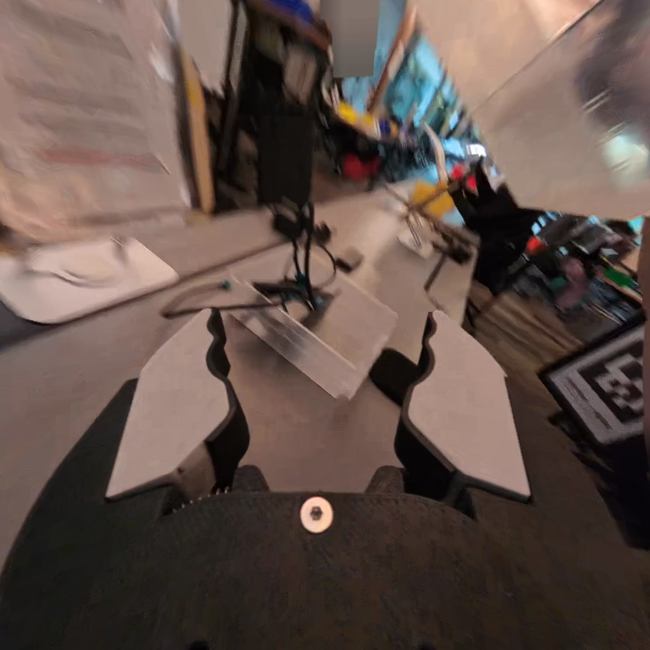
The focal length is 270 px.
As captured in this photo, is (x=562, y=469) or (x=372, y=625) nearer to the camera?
(x=372, y=625)

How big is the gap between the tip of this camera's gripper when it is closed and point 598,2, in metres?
0.247

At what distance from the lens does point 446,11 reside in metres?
0.249

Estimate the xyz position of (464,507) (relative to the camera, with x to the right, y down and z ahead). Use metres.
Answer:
(0.029, 0.038, 0.057)

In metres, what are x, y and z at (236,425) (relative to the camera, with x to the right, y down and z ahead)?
(-0.023, 0.027, 0.072)

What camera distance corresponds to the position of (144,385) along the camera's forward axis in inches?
3.22

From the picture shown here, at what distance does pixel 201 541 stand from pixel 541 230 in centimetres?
216.4

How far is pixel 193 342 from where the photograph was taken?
10.0 cm

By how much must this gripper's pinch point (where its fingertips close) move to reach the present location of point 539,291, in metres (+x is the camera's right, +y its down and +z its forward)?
(3.291, -0.503, 4.040)

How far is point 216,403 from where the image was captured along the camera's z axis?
0.076m

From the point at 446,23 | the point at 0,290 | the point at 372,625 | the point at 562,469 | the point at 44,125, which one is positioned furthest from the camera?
the point at 0,290

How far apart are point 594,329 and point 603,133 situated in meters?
4.563

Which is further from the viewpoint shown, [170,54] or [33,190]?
[170,54]

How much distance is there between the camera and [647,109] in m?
0.175

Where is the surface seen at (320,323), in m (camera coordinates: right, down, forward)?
(-0.011, -0.004, 0.614)

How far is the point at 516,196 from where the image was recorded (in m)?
0.299

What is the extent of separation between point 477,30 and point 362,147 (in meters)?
4.917

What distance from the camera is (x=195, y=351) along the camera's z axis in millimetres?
96

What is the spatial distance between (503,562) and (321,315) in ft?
1.844

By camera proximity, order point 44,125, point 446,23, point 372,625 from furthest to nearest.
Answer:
point 44,125
point 446,23
point 372,625

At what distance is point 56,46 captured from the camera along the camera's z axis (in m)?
0.273

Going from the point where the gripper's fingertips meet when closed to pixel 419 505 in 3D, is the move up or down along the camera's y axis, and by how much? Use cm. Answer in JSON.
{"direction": "down", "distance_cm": 4.3}

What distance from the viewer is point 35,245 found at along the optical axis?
0.977 feet

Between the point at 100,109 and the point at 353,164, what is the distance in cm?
477.3

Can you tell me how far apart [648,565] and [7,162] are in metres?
0.789

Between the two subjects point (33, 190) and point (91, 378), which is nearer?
point (33, 190)

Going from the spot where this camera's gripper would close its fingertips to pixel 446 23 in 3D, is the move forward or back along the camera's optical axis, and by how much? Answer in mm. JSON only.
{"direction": "forward", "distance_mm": 113}
